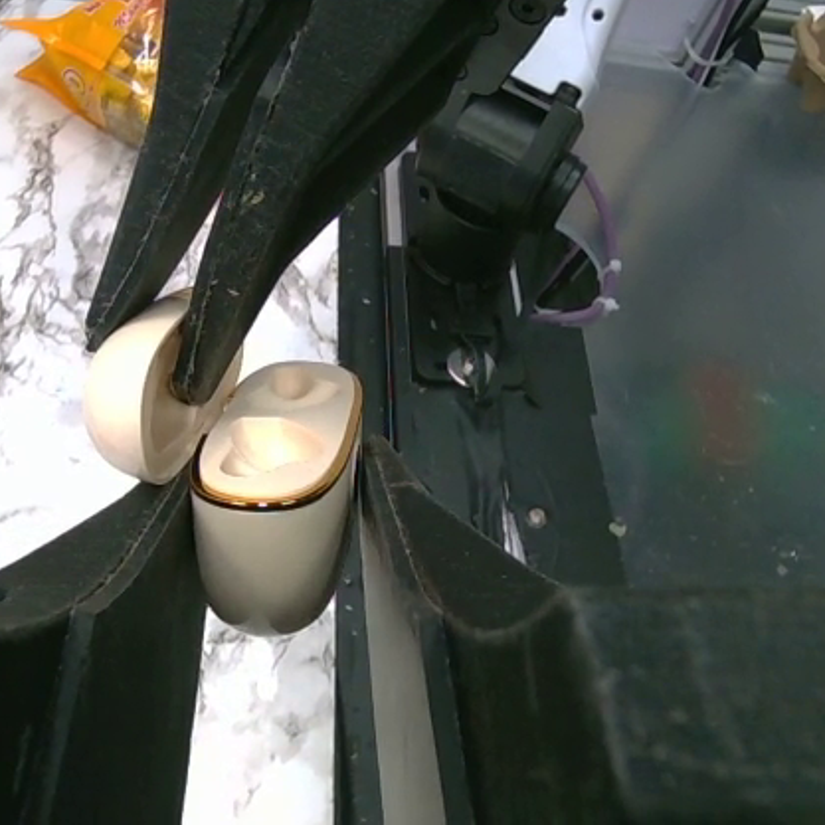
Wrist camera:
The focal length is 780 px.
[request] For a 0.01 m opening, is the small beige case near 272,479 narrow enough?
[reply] no
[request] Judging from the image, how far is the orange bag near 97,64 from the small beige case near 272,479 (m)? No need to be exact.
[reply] 0.46 m
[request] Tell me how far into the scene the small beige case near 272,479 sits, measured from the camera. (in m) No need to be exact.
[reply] 0.11 m
